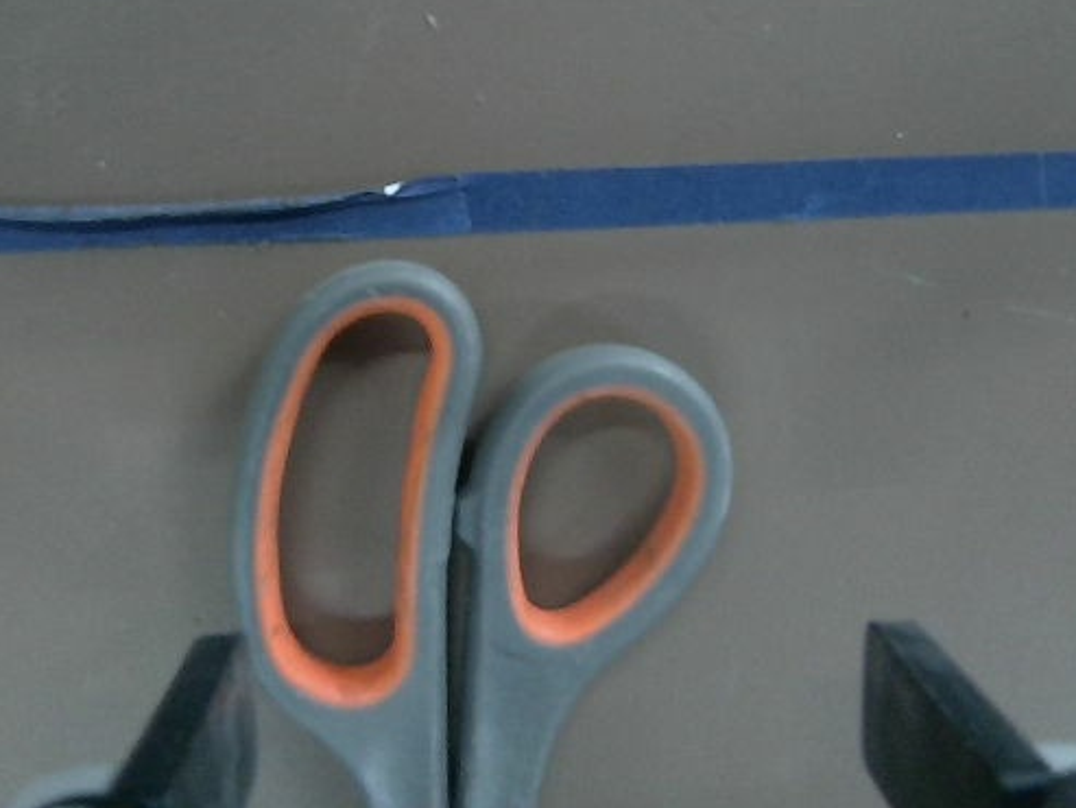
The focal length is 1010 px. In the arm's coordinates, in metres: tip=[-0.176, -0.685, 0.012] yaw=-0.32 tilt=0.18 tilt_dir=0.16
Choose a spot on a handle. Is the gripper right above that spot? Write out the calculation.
Handle: pixel (531, 656)
Spot straight below the gripper: (545, 643)
Error right in the image ≈ -0.003 m
Error up in the image ≈ -0.001 m
Image right, in the arm's axes = (cos(yaw), sin(yaw)) = (cos(-0.32), sin(-0.32)) = (0.949, -0.315)
Image up, in the arm's axes = (-sin(yaw), cos(yaw)) = (0.315, 0.949)
Move = error right × image right + error up × image up = -0.003 × (0.949, -0.315) + (-0.001) × (0.315, 0.949) = (-0.003, 0.000) m
Goal = tip + move = (-0.176, -0.685) + (-0.003, 0.000) = (-0.179, -0.685) m
Distance to move = √((-0.003)² + 0.000²) = 0.003 m
Lined up (within 0.02 m)? 0.003 < 0.02, so yes
